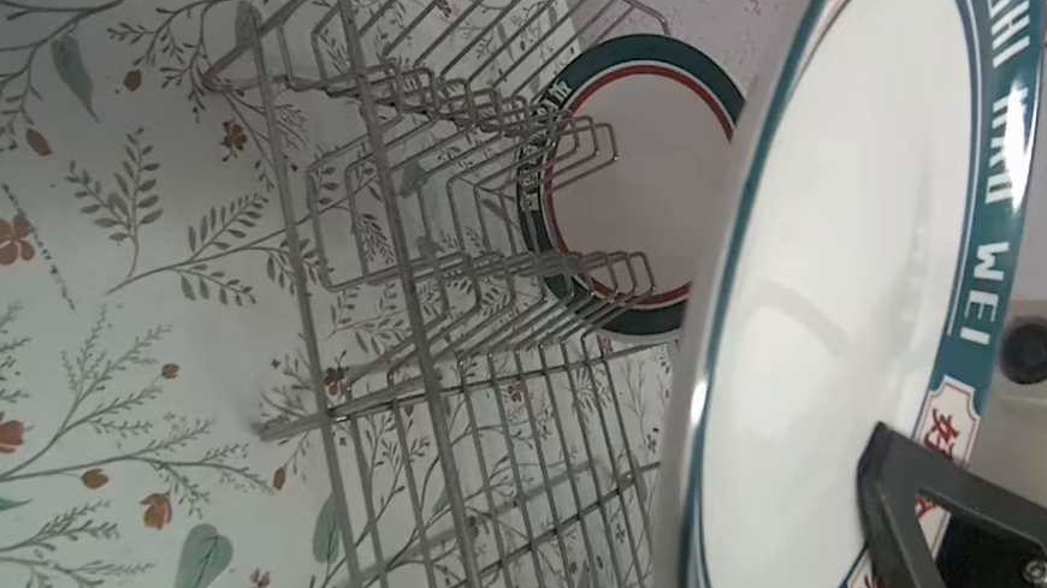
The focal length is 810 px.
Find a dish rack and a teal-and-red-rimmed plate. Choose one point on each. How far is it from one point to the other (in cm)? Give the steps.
Dish rack: at (484, 421), depth ≈ 43.4 cm
Teal-and-red-rimmed plate: at (644, 84), depth ≈ 49.9 cm
Gap across the image ≈ 19.9 cm
Depth gap = 49.9 - 43.4 = 6.5 cm
Straight-line distance = √(gap across the image² + depth gap²) = √(19.9² + 6.5²) = 20.9 cm
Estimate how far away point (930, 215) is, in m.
0.209
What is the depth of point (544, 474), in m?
0.462
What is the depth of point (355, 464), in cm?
36.5
